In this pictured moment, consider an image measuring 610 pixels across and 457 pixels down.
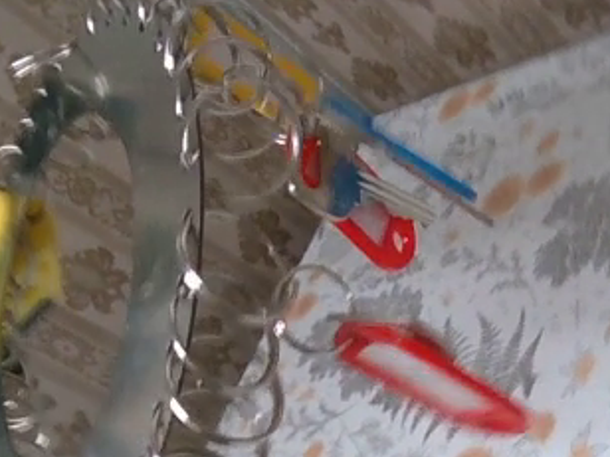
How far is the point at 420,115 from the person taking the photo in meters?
0.805

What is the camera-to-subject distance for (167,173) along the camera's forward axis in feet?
0.483

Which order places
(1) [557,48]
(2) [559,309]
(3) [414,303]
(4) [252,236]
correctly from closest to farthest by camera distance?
(2) [559,309], (3) [414,303], (1) [557,48], (4) [252,236]

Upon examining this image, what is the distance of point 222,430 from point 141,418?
63.0cm

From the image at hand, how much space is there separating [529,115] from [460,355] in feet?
0.755

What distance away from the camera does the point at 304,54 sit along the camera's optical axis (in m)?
0.921

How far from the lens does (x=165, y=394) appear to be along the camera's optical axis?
0.437ft

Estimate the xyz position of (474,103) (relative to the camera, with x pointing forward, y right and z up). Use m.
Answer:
(0.732, 0.161, 0.117)

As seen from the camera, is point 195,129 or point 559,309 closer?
point 195,129

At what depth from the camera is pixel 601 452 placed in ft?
1.281

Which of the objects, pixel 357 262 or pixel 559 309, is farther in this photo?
pixel 357 262

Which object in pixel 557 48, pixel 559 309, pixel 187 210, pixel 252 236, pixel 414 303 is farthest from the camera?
pixel 252 236

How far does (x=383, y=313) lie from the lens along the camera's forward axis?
64.1cm

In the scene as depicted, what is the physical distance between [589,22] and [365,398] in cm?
38.0

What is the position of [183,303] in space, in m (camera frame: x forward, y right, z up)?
(0.134, -0.020, -0.013)

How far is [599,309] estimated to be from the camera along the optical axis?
0.453m

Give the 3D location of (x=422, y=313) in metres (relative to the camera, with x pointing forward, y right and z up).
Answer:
(0.596, 0.092, -0.067)

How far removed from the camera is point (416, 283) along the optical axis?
629 millimetres

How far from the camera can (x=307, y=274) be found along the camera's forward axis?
79.6 centimetres

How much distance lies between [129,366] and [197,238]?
0.031m

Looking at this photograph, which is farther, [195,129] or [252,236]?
[252,236]

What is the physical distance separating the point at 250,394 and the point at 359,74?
0.391 m
